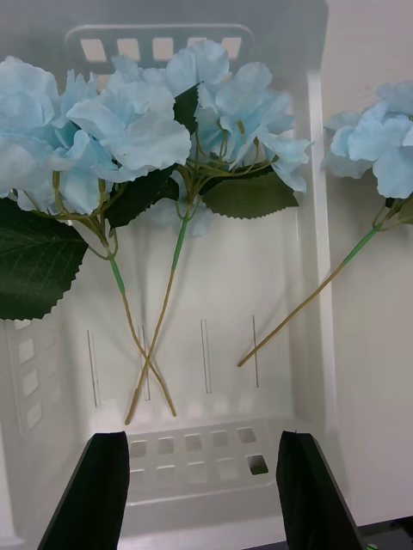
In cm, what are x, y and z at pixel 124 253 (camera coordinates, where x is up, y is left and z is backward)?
(2.0, 7.4, -31.3)

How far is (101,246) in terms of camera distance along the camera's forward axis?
30.8 centimetres

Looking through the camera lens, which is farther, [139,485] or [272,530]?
[139,485]

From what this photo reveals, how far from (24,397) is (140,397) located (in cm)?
10.8

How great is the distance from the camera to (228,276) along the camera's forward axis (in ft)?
1.07

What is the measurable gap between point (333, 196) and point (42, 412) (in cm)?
33.0

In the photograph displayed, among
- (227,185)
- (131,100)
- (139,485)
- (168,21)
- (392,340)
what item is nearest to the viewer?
(131,100)

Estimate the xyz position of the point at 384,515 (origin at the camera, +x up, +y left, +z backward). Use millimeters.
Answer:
(-269, -200, -372)

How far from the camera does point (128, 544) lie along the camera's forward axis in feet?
0.72

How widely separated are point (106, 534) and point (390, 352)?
13.76 inches

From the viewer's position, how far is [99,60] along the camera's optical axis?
0.25m

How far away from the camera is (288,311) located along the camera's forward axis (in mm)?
333

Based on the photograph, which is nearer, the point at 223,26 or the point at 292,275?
the point at 223,26

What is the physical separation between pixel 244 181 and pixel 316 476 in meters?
0.25

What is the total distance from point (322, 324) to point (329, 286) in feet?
0.12

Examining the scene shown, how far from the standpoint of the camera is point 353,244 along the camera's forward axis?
0.35 m

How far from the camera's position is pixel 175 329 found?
0.32 meters

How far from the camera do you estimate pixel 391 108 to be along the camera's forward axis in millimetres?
239

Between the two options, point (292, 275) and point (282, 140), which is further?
point (292, 275)

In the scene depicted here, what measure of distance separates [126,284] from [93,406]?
0.12 metres

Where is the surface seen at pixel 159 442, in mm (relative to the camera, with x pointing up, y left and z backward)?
(-156, 42, -312)

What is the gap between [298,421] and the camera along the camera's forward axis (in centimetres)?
33.0

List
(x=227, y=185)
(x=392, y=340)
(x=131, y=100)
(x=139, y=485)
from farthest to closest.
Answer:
(x=392, y=340) → (x=227, y=185) → (x=139, y=485) → (x=131, y=100)
